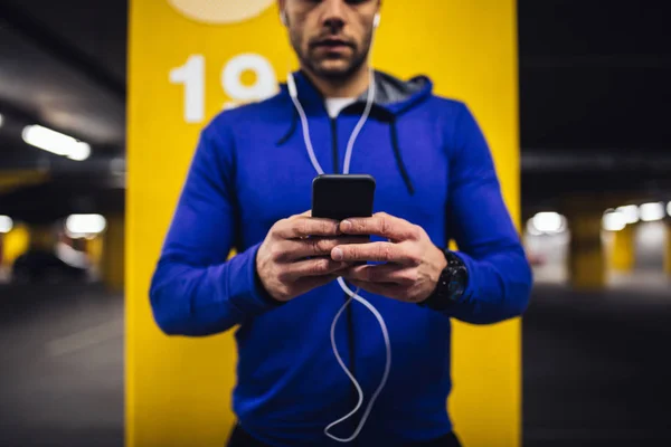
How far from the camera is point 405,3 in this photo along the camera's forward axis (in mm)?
1846

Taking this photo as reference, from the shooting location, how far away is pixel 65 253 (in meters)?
30.4

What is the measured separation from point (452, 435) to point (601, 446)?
3.60 m

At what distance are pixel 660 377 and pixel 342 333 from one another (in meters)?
6.26

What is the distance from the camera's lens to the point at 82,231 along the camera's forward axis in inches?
1174

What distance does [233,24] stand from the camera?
1846mm

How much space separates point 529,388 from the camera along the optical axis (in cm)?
531

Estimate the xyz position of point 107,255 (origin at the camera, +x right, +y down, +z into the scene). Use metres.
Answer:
(-8.51, 1.19, 18.34)

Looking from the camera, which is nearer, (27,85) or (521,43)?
(521,43)

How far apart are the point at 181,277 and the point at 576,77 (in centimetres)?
682

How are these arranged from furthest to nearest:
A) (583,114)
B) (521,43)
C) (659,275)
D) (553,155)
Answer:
(659,275) → (553,155) → (583,114) → (521,43)

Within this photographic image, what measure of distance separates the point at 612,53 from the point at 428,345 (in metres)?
5.95

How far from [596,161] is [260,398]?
36.0 feet

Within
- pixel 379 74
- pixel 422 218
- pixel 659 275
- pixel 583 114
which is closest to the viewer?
pixel 422 218

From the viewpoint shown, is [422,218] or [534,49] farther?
[534,49]

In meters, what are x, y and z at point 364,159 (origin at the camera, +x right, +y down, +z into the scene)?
(0.06, -0.13, 1.01)

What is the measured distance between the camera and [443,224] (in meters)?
1.00

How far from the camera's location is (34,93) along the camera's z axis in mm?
6871

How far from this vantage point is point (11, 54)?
5.47 meters

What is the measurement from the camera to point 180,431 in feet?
6.03

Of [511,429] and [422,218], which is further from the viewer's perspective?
[511,429]

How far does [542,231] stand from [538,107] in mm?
28496

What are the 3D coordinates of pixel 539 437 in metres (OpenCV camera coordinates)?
(1.68, 1.77, 4.04)
